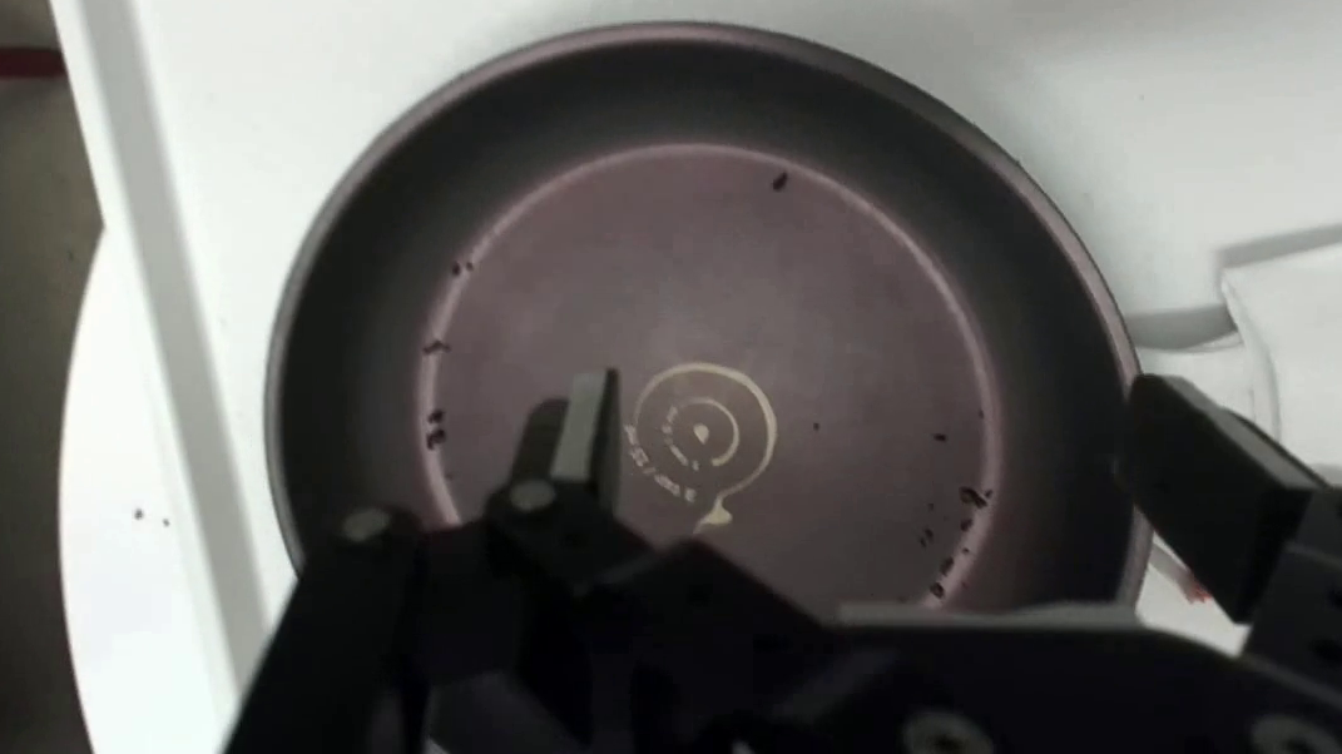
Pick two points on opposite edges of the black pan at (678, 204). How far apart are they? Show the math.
Actual span ≈ 29.4 cm
Edges: (293, 271), (1132, 355)
Apparent span = √((1132 - 293)² + (355 - 271)²) = 843 px
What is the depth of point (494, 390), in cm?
38.7
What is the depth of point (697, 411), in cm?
37.4
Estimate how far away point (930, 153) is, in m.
0.311
